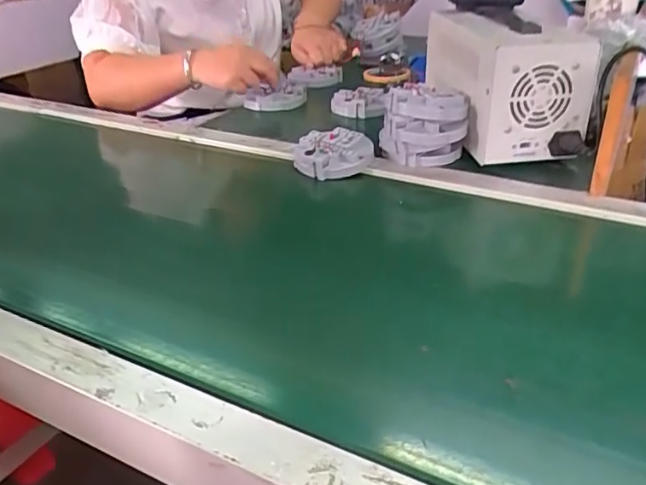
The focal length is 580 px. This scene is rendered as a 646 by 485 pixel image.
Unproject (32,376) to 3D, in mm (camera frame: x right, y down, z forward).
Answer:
(-219, 101, 436)

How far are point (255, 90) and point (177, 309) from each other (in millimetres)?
464

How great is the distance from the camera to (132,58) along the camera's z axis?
3.615ft

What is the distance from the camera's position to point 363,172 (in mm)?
748

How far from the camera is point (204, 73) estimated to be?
103.3 cm

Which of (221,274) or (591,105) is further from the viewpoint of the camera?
(221,274)

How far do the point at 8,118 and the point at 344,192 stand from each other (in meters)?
0.76

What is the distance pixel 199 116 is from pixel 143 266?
34.0 cm

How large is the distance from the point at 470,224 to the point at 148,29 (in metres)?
0.79

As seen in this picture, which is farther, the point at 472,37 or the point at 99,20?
the point at 99,20

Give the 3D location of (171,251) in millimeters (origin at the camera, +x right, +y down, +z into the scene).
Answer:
(-284, 17, 1086)

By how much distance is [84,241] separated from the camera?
117.0 centimetres

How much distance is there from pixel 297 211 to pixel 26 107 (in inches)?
24.06

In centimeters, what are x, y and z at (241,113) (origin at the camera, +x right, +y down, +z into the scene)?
(-15.0, -23.6, 105.8)

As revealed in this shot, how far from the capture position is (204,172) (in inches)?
37.81

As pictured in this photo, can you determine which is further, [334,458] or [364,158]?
[364,158]

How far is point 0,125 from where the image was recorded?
1158 millimetres

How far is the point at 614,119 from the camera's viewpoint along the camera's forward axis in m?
0.61

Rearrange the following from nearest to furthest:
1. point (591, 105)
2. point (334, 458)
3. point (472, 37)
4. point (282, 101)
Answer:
point (334, 458), point (591, 105), point (472, 37), point (282, 101)

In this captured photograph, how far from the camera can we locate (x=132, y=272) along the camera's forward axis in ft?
3.84

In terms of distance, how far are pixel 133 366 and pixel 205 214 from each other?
639 millimetres

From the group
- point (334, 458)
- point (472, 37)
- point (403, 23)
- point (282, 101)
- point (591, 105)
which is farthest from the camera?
point (403, 23)

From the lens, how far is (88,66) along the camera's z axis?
1.14 m
